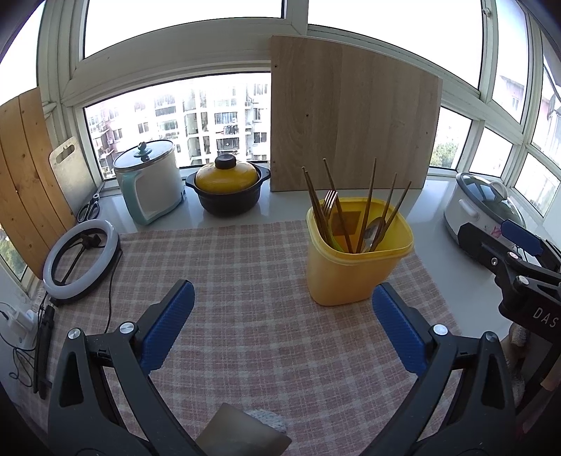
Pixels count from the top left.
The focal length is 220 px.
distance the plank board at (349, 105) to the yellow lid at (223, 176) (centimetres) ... 36.5
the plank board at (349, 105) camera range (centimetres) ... 48.0
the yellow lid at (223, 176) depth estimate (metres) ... 0.450
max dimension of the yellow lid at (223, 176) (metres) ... 0.144
